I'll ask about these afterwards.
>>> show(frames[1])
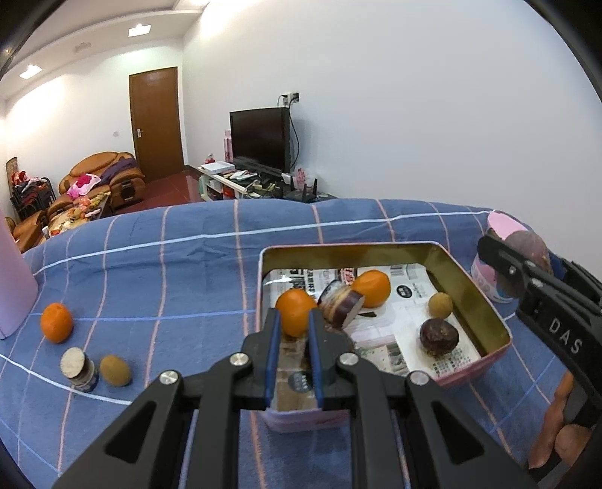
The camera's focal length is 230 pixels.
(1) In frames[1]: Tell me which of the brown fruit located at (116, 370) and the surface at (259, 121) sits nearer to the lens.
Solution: the brown fruit located at (116, 370)
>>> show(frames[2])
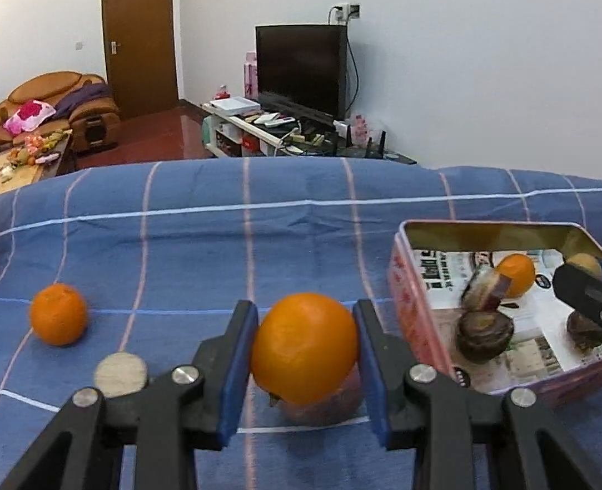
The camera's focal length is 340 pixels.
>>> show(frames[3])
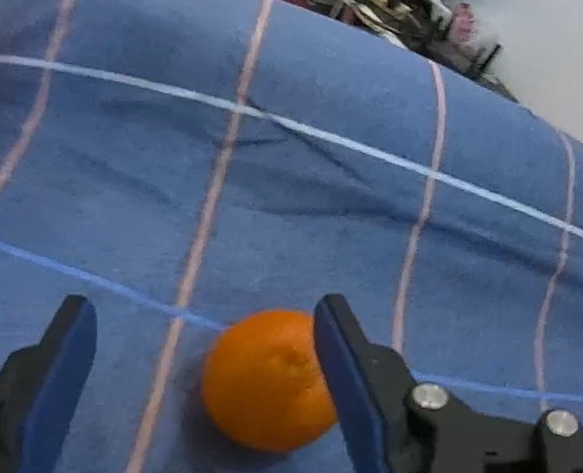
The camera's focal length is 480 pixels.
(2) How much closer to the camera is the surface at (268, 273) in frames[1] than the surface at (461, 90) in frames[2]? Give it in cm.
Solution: 82.4 cm
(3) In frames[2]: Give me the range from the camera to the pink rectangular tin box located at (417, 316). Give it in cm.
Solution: 19.2 cm
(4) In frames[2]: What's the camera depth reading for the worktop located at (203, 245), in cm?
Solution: 26.7 cm
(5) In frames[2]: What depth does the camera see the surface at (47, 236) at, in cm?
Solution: 26.6 cm
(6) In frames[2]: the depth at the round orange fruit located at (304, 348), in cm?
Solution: 10.0 cm
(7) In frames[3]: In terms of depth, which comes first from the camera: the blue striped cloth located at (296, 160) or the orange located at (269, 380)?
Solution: the orange
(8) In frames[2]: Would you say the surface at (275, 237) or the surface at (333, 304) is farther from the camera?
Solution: the surface at (275, 237)
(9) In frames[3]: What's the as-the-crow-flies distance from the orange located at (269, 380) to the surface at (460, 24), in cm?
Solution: 135.2 cm
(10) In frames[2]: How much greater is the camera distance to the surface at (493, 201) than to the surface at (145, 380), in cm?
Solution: 12.3 cm
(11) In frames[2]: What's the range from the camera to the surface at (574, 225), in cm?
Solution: 24.8 cm
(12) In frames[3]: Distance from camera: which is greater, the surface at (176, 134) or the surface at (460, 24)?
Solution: the surface at (460, 24)
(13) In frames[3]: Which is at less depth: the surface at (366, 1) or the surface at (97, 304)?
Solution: the surface at (97, 304)
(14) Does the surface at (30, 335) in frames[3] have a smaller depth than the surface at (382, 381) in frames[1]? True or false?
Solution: false
